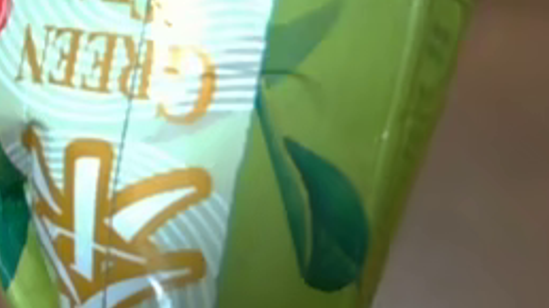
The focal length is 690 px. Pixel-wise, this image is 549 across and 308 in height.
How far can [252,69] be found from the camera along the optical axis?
63mm

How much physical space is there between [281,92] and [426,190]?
373mm

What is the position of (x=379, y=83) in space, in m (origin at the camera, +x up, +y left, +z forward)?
(0.006, -0.009, 0.066)

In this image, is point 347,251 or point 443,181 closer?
point 347,251

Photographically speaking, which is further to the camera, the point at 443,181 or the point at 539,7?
the point at 539,7

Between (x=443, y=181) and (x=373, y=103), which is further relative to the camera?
(x=443, y=181)

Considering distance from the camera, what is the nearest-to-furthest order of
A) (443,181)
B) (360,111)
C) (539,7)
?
(360,111) < (443,181) < (539,7)

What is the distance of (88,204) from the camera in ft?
0.210

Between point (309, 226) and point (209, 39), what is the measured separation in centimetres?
1.9

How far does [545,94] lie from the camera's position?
447mm

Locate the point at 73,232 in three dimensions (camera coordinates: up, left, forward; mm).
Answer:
(-8, 19, 64)

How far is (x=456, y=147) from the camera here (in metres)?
0.435

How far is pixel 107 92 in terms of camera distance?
0.064 meters

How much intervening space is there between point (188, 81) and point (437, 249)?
36.7 centimetres

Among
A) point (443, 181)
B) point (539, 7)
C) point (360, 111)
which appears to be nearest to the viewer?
point (360, 111)

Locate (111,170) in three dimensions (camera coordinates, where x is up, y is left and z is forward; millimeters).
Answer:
(-2, 15, 64)

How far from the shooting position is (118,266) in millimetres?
64

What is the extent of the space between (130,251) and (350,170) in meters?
0.022

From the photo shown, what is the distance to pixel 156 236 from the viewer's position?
0.207 feet

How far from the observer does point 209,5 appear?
2.48 inches

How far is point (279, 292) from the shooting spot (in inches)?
2.55

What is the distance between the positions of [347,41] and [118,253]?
1.13 inches
